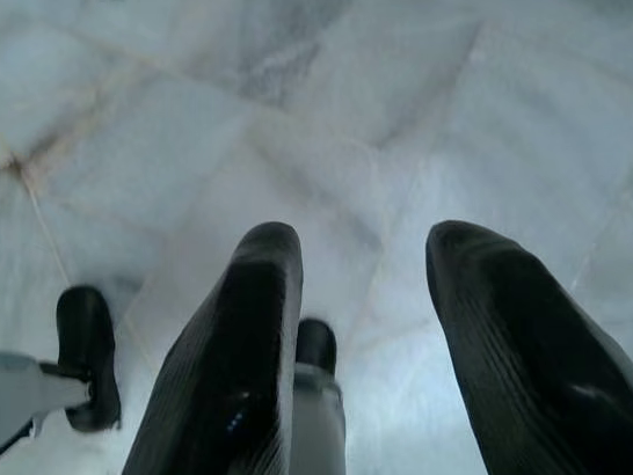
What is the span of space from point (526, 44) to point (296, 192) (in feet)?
1.254

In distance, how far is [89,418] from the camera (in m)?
0.587

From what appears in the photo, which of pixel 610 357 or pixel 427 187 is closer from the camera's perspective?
pixel 610 357

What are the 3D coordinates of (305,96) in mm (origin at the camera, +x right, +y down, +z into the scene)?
(-16, -198, 652)

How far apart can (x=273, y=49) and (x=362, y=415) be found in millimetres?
517

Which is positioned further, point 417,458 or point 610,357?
point 417,458

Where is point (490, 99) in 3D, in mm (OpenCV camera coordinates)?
(240, -191, 641)

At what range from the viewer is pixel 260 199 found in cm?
64.3

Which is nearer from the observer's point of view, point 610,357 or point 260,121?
point 610,357

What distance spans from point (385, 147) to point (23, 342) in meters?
0.566

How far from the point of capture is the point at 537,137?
2.084ft

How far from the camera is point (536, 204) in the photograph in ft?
2.062

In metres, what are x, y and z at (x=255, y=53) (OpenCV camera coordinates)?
(-0.087, -0.263, 0.659)

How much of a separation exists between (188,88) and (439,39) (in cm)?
36.3

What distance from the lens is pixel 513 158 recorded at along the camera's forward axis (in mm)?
634

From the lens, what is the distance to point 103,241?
647mm

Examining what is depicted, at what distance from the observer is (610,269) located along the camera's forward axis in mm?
621

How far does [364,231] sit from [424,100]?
20.1cm

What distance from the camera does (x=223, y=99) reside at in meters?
0.656

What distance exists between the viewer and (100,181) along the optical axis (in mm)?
654

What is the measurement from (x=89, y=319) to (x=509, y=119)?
62.0 cm
